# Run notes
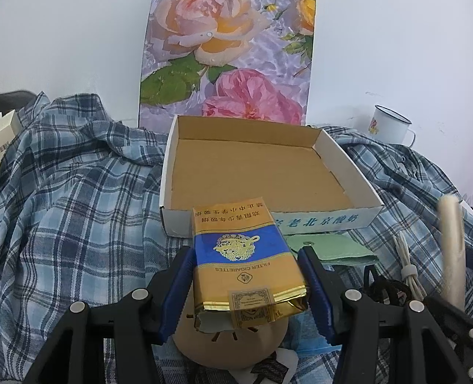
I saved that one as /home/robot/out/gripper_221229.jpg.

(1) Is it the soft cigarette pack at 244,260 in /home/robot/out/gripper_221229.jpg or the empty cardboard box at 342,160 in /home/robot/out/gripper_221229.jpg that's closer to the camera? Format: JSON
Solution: {"result": "soft cigarette pack"}
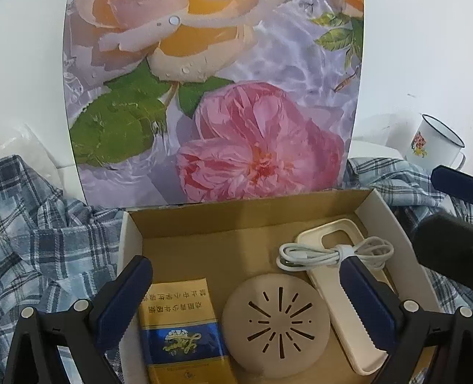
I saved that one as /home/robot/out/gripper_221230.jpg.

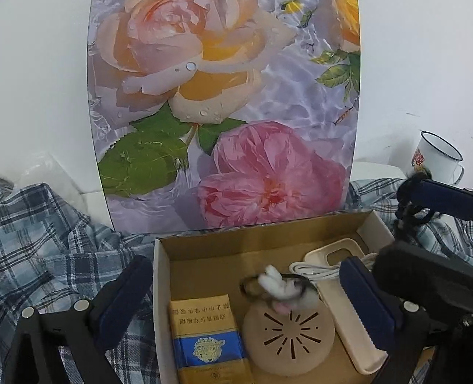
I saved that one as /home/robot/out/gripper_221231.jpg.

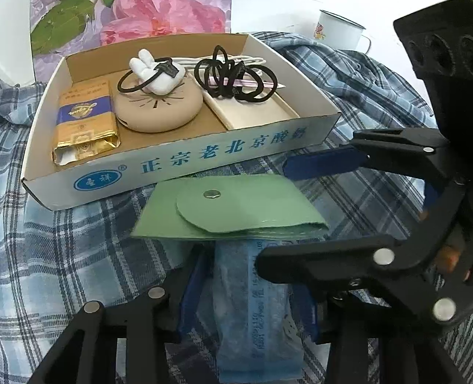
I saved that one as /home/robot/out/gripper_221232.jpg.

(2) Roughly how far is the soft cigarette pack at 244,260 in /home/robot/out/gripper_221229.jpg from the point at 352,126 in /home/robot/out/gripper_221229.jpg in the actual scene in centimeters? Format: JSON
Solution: {"result_cm": 59.2}
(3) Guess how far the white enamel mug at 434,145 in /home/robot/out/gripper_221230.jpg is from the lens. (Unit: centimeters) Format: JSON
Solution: {"result_cm": 27.3}
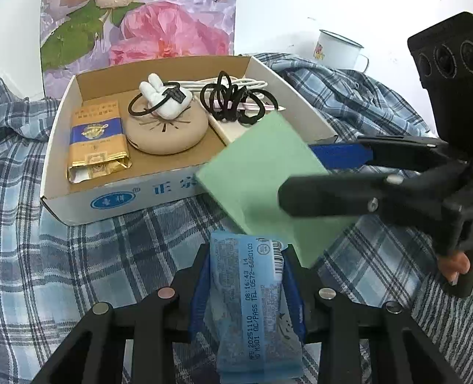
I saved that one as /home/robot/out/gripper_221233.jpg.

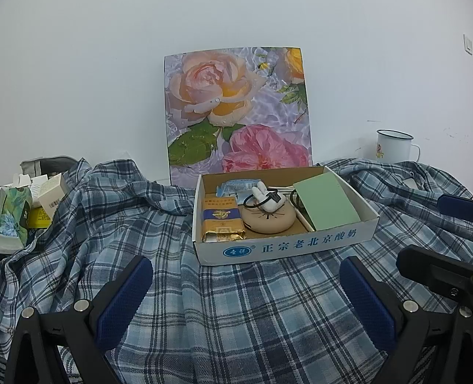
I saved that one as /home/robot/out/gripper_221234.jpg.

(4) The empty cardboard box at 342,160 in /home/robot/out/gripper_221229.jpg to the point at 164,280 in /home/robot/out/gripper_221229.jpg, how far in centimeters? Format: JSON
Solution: {"result_cm": 29.8}
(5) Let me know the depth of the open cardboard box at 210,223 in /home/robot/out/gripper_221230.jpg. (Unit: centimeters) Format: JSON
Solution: {"result_cm": 18.9}
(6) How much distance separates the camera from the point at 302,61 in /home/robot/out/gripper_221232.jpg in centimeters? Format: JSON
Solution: {"result_cm": 25.9}
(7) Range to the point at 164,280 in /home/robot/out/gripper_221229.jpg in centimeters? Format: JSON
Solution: {"result_cm": 8.6}
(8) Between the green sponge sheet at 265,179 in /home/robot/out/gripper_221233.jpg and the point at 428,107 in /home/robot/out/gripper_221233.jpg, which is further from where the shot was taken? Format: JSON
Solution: {"result": "point at 428,107 in /home/robot/out/gripper_221233.jpg"}
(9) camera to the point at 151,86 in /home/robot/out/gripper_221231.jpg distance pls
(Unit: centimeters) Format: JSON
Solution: {"result_cm": 18.8}
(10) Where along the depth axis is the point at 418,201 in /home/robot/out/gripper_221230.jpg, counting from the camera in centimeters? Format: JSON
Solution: {"result_cm": 19.6}
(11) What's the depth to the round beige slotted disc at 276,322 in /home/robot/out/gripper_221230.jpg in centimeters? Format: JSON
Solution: {"result_cm": 13.8}
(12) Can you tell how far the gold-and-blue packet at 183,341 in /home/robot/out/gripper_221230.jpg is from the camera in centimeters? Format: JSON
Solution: {"result_cm": 12.1}
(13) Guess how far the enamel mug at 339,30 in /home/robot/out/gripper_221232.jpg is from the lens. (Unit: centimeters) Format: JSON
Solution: {"result_cm": 32.7}
